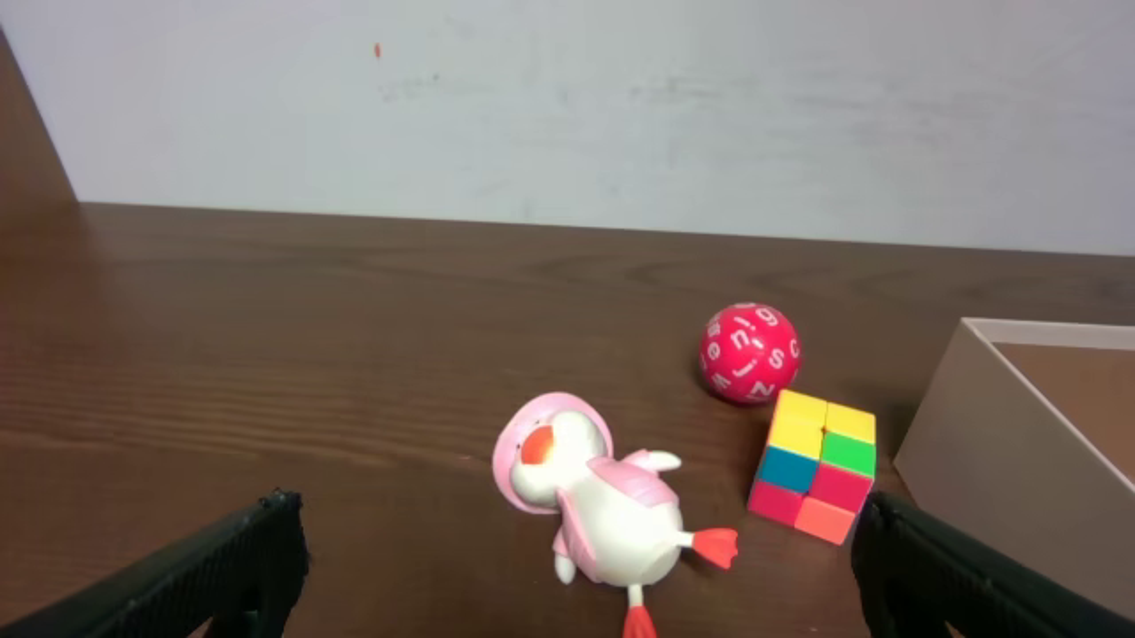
To reach the colour cube at <813, 481>, the duck would have to move horizontally in the image, toward the right.
To reach the horizontal middle of the picture, the red toy must slide left.
In image terms, the vertical direction the colour cube at <813, 481> must move to reach the red toy is up.
In image terms, the vertical direction the red toy must move to reach the duck is down.
